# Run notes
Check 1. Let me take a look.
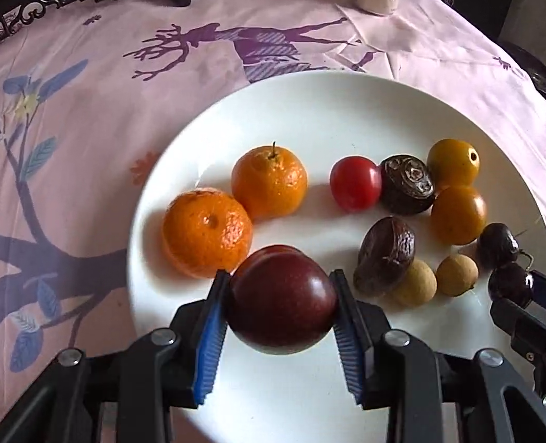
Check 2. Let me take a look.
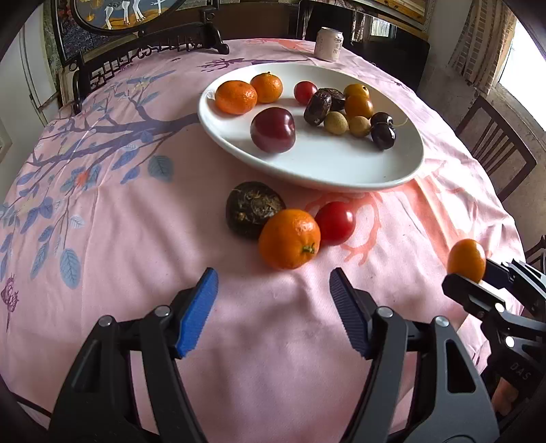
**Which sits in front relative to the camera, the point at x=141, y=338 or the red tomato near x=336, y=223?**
The point at x=141, y=338 is closer.

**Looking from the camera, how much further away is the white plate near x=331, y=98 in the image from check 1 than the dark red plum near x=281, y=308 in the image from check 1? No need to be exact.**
12cm more distance.

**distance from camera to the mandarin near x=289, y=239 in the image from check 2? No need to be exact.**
I'd say 11cm.

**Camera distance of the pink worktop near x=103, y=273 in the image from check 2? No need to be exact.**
Approximately 12cm.

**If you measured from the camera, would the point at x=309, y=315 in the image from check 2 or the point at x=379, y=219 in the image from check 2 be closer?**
Going with the point at x=309, y=315 in the image from check 2.

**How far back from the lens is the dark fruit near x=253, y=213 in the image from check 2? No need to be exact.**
The camera is 13cm from the dark fruit near x=253, y=213 in the image from check 2.

